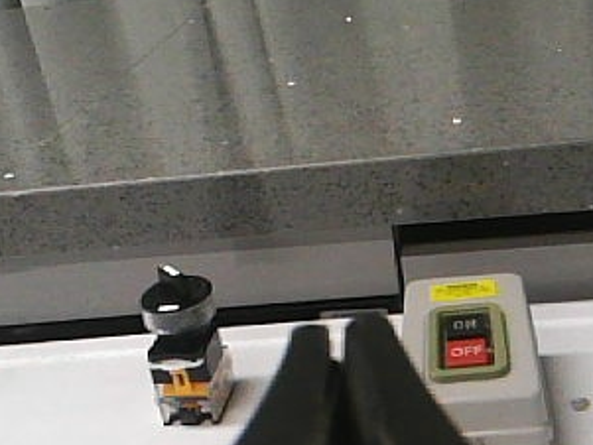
The physical width of the black selector switch comes out to 4cm.
Judging from the image, the black selector switch is about 7cm long.
Measured point to point, the grey switch box at x=477, y=402 and the black selector switch at x=180, y=347 are 15cm apart.
